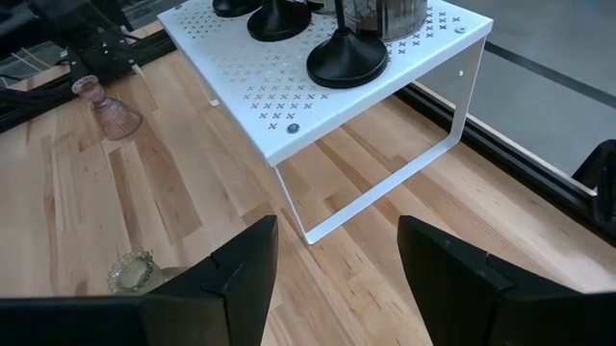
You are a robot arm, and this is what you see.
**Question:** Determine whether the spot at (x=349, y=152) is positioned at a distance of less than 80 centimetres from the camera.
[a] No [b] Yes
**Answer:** [b] Yes

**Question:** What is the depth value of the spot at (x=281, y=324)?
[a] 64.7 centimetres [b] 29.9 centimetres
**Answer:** [b] 29.9 centimetres

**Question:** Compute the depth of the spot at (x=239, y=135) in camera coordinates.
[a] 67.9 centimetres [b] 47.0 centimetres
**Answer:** [b] 47.0 centimetres

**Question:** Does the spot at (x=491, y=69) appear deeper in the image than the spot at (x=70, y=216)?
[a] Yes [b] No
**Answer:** [a] Yes

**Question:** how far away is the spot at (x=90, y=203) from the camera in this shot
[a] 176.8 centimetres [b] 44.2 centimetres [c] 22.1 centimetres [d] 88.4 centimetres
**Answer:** [b] 44.2 centimetres

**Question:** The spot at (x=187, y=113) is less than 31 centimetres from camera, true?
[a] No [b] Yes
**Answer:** [a] No

